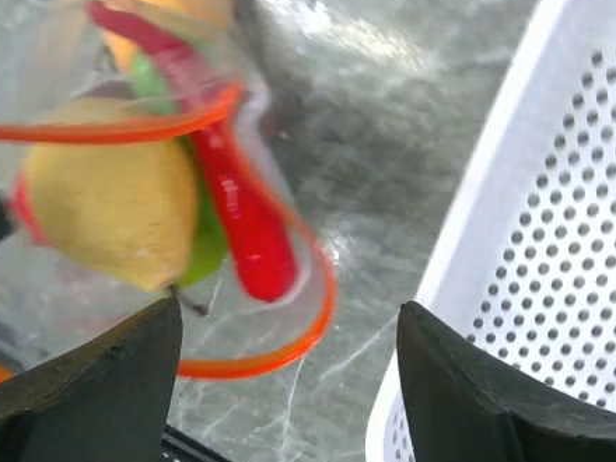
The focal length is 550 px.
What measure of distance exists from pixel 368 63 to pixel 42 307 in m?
0.336

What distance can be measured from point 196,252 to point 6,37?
0.302 meters

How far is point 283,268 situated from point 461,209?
0.087m

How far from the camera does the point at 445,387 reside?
0.096 m

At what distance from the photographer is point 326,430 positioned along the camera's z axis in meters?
0.401

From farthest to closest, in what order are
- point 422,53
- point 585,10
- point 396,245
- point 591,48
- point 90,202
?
point 396,245 → point 422,53 → point 591,48 → point 585,10 → point 90,202

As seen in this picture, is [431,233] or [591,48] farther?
[431,233]

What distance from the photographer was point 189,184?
235 mm

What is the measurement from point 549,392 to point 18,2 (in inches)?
18.31

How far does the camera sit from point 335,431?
0.399 metres

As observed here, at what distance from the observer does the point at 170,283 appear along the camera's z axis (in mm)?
243

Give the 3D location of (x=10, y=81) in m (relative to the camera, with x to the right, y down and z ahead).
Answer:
(-0.235, -0.118, 0.433)

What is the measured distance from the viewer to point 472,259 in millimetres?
332

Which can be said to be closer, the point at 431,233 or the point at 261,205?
the point at 261,205

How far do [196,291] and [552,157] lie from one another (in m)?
0.260

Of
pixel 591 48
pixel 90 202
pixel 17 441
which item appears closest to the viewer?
pixel 17 441

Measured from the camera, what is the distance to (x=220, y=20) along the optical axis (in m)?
0.343

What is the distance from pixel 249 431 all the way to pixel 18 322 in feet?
0.751

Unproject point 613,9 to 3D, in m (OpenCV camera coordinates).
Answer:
(0.163, -0.119, 0.295)

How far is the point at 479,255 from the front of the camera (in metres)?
0.336

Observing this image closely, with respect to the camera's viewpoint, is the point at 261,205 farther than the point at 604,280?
No

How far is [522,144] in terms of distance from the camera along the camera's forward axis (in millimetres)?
315

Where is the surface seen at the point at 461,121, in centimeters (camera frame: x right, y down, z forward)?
(9.3, -6.6, 33.5)
